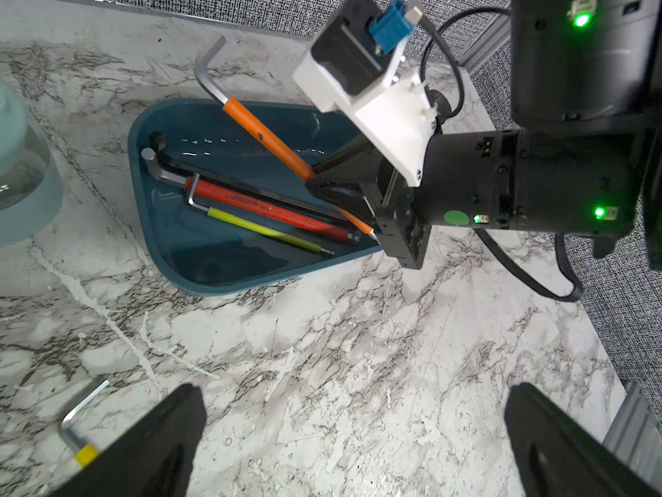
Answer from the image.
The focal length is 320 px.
Q: is it lined up with the orange hex key at (262, 133) within 3 cm or not
A: no
Q: sideways move needed to align with the box at (203, 267)? (Unit: cm)
A: 13.1 cm to the left
Q: remaining fingertip advance to the box at (203, 267)? (Unit: cm)
A: 17.6 cm
Q: How far must the end effector move forward until its tips are level with the orange hex key at (262, 133)? (Unit: cm)
A: 14.3 cm
